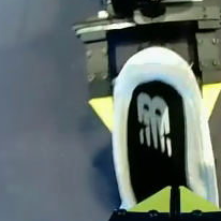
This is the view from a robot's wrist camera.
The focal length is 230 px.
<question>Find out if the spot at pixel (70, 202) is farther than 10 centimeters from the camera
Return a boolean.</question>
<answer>true</answer>
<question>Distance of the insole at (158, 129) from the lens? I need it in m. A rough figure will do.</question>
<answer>0.20 meters</answer>
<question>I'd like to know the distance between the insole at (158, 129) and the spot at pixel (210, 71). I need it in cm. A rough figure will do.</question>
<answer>7 centimeters</answer>
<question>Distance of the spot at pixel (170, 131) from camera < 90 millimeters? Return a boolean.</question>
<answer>false</answer>
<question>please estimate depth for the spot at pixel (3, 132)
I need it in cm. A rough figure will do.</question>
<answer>28 centimeters</answer>
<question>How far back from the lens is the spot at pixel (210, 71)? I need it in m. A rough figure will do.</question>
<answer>0.18 meters</answer>
